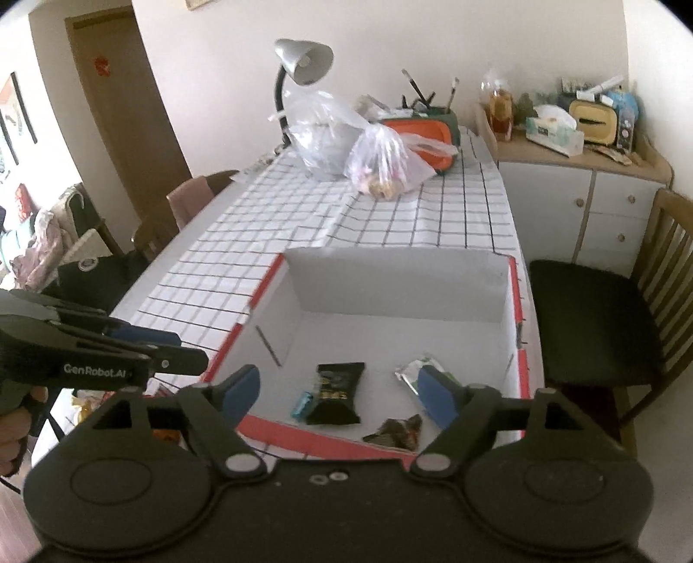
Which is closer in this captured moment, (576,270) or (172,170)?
(576,270)

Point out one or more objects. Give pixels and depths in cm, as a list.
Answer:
- small blue candy (302,405): 34.2 cm
- wooden chair (598,311): 68.3 cm
- black snack packet (336,392): 32.5 cm
- dark crumpled wrapper (396,430): 27.6 cm
- orange case (426,135): 61.5 cm
- desk lamp (303,65): 68.2 cm

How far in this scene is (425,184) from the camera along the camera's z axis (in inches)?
26.61

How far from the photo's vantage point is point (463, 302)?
36.9cm

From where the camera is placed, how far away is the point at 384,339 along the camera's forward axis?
0.40 metres

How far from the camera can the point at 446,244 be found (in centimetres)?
51.3

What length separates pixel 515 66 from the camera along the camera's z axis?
726 mm

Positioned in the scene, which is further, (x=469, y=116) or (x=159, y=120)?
(x=159, y=120)

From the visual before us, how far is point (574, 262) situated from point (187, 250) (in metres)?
1.10

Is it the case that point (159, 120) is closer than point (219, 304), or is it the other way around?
point (219, 304)

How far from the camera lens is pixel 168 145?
2224mm

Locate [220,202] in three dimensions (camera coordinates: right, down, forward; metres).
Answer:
(-0.346, -0.263, 0.852)

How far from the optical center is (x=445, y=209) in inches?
23.29

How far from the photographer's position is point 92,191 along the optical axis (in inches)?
63.74

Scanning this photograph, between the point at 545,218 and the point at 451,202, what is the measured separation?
0.39 m

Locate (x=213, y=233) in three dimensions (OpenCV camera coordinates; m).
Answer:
(-0.304, -0.147, 0.717)

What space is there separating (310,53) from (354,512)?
90.5 cm

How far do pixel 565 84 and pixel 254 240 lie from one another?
1.07 meters
